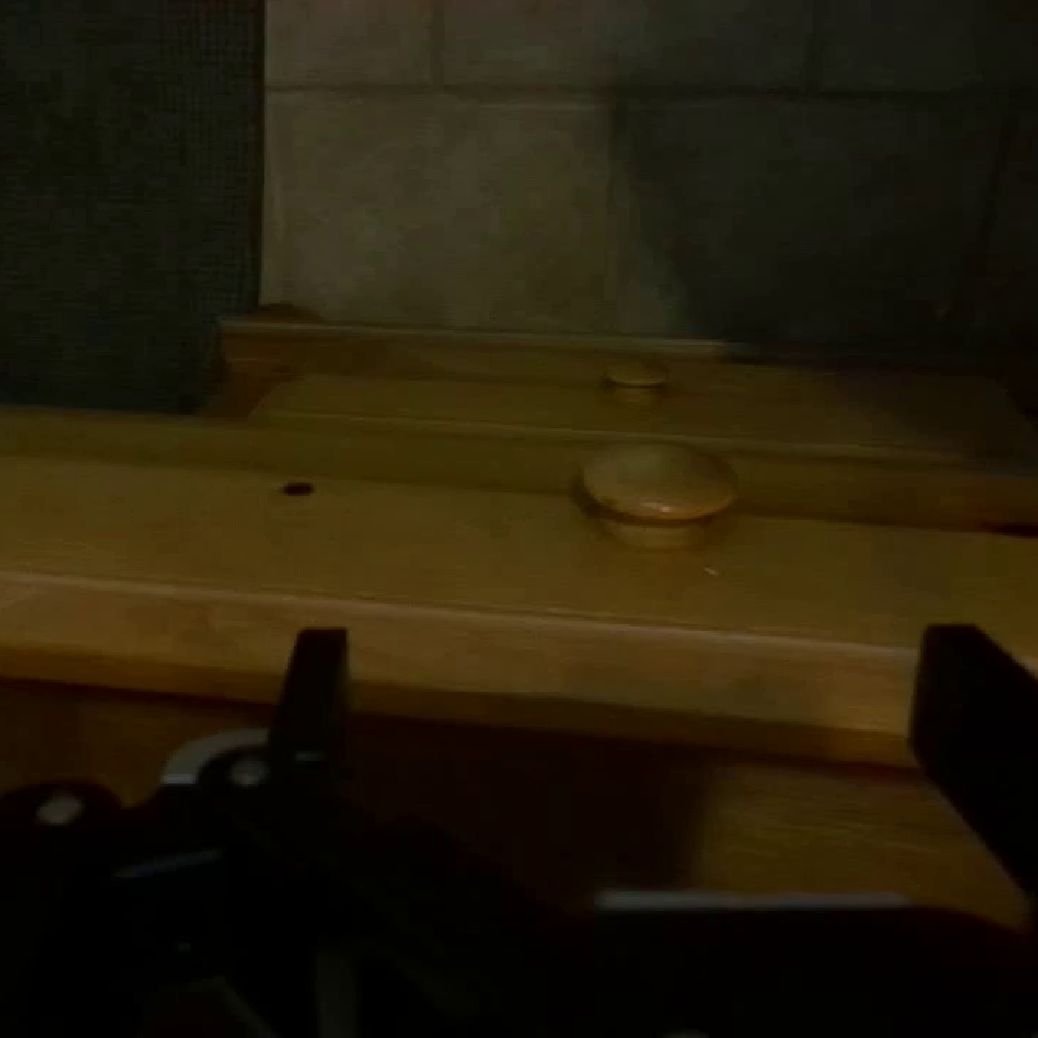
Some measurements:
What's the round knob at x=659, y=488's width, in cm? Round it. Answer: Roughly 4 centimetres
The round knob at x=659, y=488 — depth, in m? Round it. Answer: Roughly 0.29 metres
